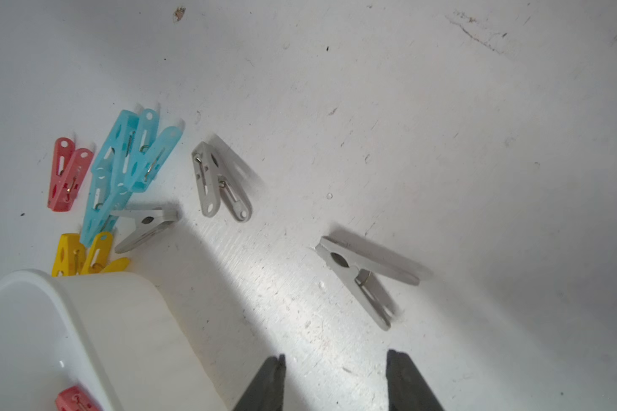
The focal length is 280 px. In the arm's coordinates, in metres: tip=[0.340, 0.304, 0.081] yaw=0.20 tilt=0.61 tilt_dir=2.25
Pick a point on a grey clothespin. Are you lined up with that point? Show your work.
Grey clothespin: at (354, 267)
Going straight down, the gripper lands at: (357, 303)
Error right in the picture ≈ -0.001 m
Error up in the picture ≈ 0.020 m
Picture right, in the arm's axes = (cos(yaw), sin(yaw)) = (cos(0.20), sin(0.20)) = (0.980, 0.199)
Picture up, in the arm's axes = (-sin(yaw), cos(yaw)) = (-0.199, 0.980)
Move = error right × picture right + error up × picture up = -0.001 × (0.980, 0.199) + 0.020 × (-0.199, 0.980) = (-0.005, 0.019) m
New position = tip + move = (0.340, 0.304) + (-0.005, 0.019) = (0.335, 0.323) m
Distance to move = √((-0.005)² + 0.019²) = 0.01965 m
Lined up (within 0.02 m)? 0.01965 < 0.02, so yes
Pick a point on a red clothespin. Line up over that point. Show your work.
Red clothespin: at (70, 161)
Going straight down, the gripper lands at: (357, 303)
Error right in the picture ≈ -0.238 m
Error up in the picture ≈ 0.087 m
Picture right, in the arm's axes = (cos(yaw), sin(yaw)) = (cos(0.20), sin(0.20)) = (0.980, 0.199)
Picture up, in the arm's axes = (-sin(yaw), cos(yaw)) = (-0.199, 0.980)
Move = error right × picture right + error up × picture up = -0.238 × (0.980, 0.199) + 0.087 × (-0.199, 0.980) = (-0.251, 0.038) m
New position = tip + move = (0.340, 0.304) + (-0.251, 0.038) = (0.089, 0.342) m
Distance to move = √((-0.251)² + 0.038²) = 0.254 m
Already lined up (within 0.02 m)? 0.254 ≥ 0.02, so no
